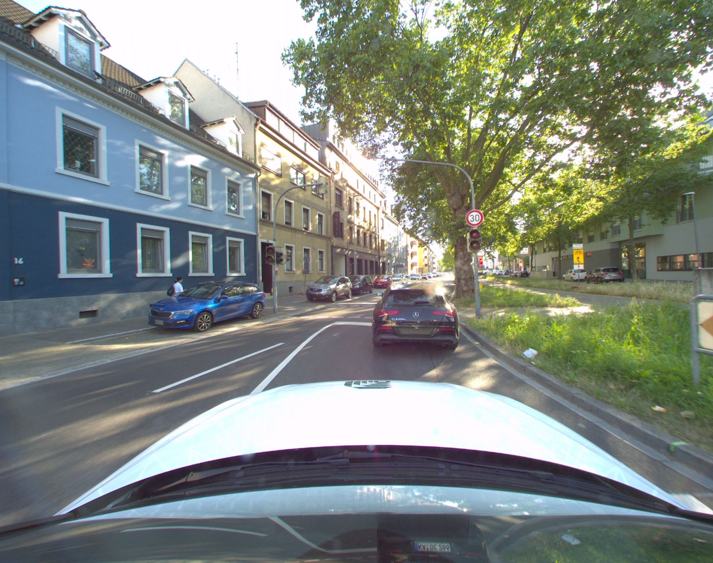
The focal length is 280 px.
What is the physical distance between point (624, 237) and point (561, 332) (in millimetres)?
36413

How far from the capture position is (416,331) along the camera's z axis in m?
5.16

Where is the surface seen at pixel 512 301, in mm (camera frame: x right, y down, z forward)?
(7101, 892, 12760)

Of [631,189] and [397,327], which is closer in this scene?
[397,327]

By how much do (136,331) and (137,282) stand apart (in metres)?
3.62

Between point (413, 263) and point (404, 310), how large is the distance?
68998mm

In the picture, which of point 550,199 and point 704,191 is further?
point 704,191

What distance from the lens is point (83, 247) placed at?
32.9ft

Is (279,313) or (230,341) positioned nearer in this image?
(230,341)

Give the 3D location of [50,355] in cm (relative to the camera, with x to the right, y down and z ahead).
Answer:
(-668, 160, 641)

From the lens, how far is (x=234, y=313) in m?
10.3

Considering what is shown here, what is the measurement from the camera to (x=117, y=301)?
35.2ft

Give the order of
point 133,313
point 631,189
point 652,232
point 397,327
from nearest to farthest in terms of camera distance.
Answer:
point 397,327 → point 133,313 → point 631,189 → point 652,232

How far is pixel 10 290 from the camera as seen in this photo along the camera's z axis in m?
8.32

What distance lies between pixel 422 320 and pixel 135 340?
786cm

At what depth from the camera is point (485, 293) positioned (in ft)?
56.8

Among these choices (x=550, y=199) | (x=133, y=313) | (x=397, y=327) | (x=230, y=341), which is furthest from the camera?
(x=550, y=199)

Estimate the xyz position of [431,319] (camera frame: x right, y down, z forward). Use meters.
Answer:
(1.36, 0.67, 5.15)

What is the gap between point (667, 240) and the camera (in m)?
25.5

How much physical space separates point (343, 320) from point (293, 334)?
2.53 meters

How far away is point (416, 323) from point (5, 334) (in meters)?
11.2

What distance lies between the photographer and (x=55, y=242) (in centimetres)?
919

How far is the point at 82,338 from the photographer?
25.9 ft
